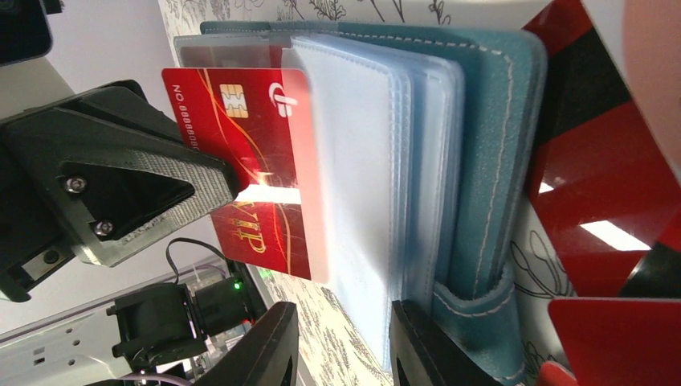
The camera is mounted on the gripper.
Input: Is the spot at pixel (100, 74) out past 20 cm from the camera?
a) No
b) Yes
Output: b
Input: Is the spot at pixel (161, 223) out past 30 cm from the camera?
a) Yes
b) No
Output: b
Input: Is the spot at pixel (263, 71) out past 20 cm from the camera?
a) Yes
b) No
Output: b
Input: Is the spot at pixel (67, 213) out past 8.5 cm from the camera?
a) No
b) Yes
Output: b
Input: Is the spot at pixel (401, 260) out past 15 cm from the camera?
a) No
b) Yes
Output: a
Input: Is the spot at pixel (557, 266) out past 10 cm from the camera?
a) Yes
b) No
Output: b
